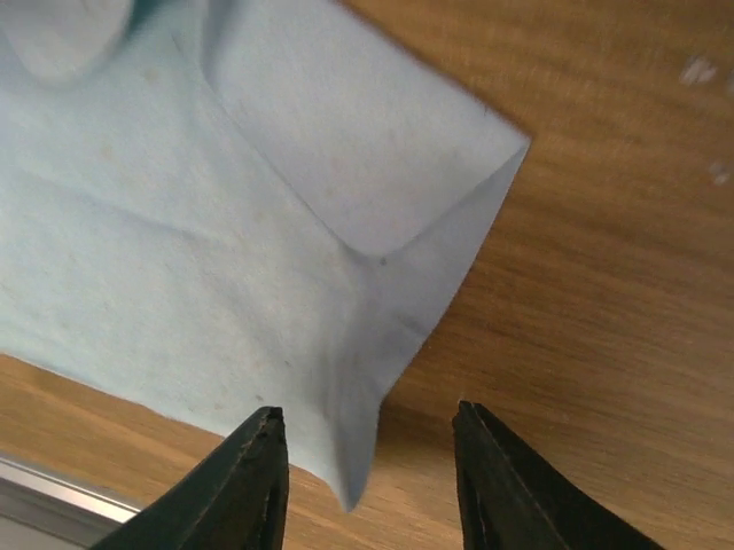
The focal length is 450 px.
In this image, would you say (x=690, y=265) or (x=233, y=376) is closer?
(x=690, y=265)

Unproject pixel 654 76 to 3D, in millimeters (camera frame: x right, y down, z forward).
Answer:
(54, -38, 84)

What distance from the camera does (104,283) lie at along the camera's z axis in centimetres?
11.2

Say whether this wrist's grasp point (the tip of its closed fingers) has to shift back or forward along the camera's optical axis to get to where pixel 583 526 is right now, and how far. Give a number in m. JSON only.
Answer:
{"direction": "back", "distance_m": 0.043}

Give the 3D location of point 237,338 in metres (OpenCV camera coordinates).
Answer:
(-0.032, 0.015, 0.109)

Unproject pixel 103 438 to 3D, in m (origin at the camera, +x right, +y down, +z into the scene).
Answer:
(-0.073, 0.045, 0.123)

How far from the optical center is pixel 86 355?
0.384ft

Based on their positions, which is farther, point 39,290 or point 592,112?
point 39,290

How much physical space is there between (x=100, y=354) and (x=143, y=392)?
1.5 cm

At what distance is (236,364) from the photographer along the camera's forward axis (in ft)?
0.364

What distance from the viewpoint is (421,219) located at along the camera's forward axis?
0.097 m

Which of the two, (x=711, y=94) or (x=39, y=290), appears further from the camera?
(x=39, y=290)

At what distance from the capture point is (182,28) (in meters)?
0.095

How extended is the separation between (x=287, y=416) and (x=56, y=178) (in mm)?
81

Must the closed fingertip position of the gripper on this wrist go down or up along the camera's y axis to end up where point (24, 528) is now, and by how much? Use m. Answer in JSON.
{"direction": "down", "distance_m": 0.043}

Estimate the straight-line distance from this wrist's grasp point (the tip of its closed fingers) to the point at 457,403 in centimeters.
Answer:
2.2

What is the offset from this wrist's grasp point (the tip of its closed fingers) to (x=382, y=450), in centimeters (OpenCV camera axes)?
(0.3, 1.0, 1.5)

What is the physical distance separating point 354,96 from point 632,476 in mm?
106

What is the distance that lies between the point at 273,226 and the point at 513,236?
53mm

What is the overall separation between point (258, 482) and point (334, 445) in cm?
3.5

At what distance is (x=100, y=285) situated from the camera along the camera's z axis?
0.367ft

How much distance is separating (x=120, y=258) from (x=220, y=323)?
0.097 ft

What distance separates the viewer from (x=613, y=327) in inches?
3.77

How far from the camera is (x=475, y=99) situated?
90 mm

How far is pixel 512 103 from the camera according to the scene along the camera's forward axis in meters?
0.089
